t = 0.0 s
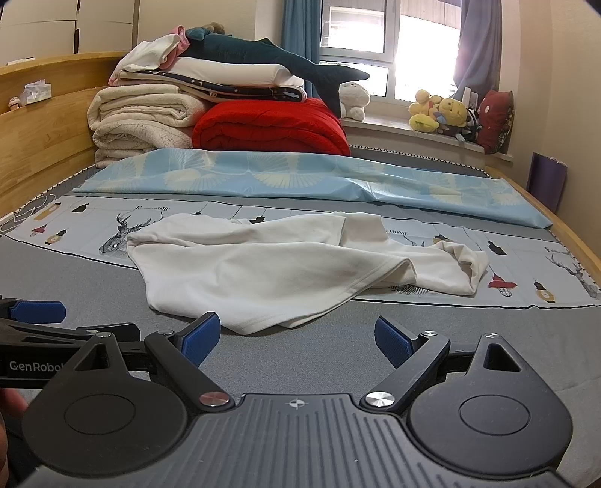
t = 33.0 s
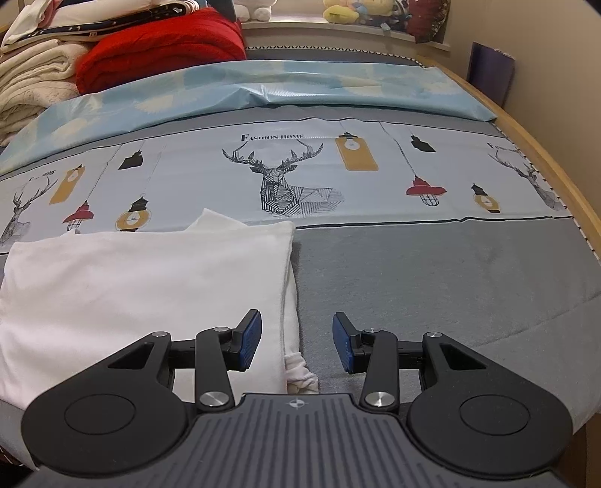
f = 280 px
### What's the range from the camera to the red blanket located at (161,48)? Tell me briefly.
0.575 metres from the camera.

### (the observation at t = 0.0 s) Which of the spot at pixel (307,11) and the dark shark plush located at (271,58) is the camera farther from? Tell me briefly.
The spot at pixel (307,11) lies farther out.

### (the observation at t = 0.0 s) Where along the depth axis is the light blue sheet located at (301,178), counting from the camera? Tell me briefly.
About 0.830 metres from the camera.

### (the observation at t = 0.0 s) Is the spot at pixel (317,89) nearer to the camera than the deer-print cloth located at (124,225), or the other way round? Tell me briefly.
The nearer one is the deer-print cloth located at (124,225).

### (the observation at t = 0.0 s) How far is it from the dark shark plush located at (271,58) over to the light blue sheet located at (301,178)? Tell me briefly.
About 0.579 metres apart.

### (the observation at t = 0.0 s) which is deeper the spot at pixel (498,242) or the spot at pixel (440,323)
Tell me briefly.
Looks like the spot at pixel (498,242).

